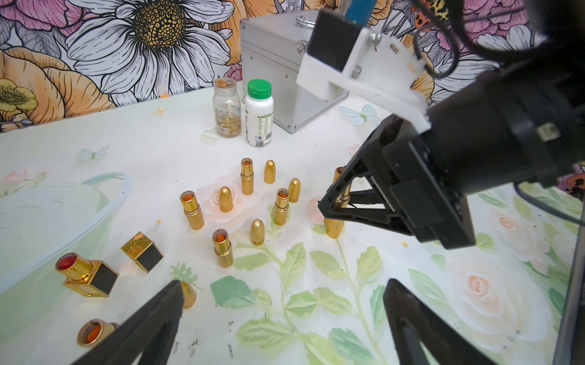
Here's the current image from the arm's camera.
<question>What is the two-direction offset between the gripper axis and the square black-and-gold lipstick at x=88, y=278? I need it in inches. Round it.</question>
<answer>Aligning the claw with the square black-and-gold lipstick at x=88, y=278 in gripper coordinates takes 7 inches to the left and 3 inches down.</answer>
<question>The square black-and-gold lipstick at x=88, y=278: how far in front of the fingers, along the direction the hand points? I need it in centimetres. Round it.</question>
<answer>I'd say 7 centimetres.</answer>
